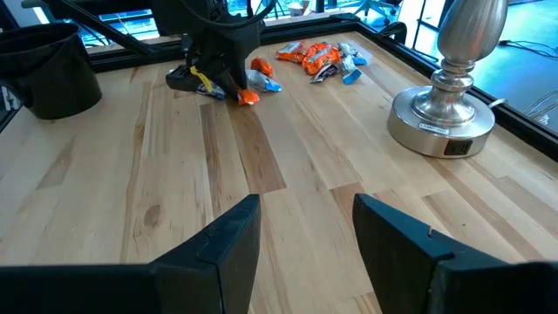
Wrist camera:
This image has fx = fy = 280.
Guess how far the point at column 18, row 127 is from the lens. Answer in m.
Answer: 0.461 meters
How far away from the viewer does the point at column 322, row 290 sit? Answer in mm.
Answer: 242 millimeters
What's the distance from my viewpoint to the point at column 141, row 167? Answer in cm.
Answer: 37.2 centimeters
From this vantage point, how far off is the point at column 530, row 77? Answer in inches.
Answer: 84.3 inches
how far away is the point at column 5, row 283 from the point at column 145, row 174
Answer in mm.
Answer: 357 millimeters
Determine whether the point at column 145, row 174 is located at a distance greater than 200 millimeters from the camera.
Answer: yep
